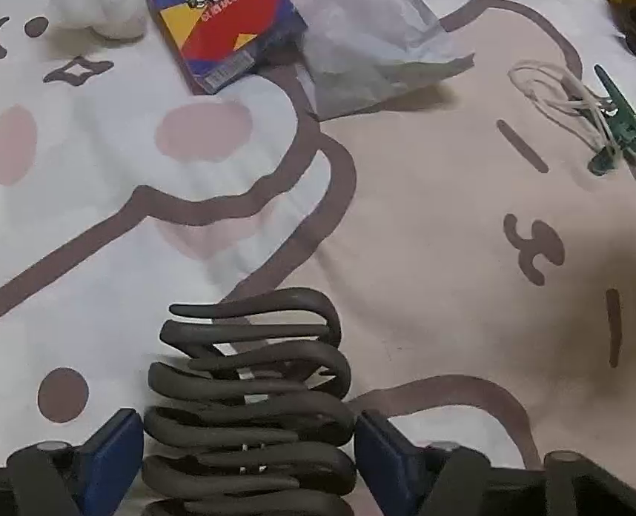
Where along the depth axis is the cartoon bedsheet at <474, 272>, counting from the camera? 23.1 centimeters
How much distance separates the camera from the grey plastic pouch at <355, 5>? 26.1 centimeters
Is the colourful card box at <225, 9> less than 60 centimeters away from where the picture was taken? yes
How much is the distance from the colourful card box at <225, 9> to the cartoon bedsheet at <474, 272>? 17.2 centimeters
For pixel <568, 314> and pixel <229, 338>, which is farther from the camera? pixel <568, 314>
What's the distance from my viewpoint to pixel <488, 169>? 25.7 centimeters
